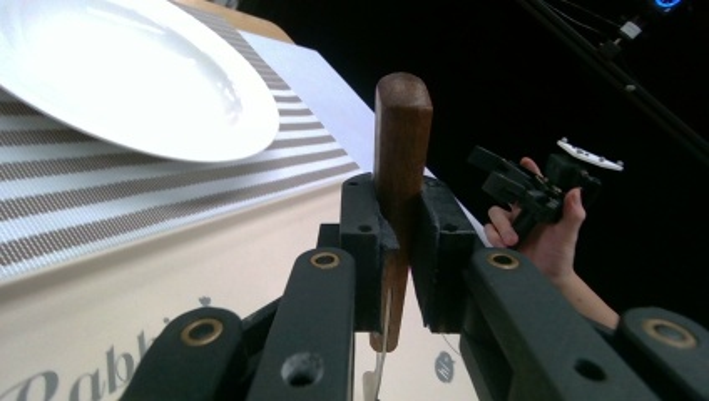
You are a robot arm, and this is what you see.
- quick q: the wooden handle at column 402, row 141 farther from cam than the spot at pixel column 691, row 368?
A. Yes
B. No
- A
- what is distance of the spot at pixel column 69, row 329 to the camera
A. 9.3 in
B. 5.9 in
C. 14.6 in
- B
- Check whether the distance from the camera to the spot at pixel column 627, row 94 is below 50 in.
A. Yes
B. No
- A
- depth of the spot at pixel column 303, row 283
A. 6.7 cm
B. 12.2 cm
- A
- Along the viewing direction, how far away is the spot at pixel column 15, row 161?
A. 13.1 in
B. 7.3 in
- B
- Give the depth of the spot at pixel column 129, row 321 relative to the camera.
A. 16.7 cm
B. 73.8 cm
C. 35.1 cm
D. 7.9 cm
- A
